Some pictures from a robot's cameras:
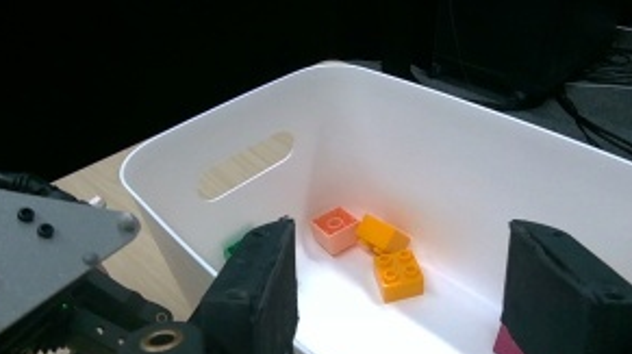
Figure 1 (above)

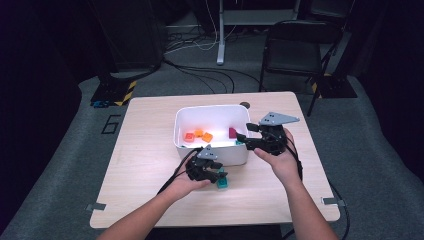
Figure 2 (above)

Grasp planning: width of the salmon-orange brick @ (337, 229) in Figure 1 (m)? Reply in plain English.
Just about 0.038 meters.
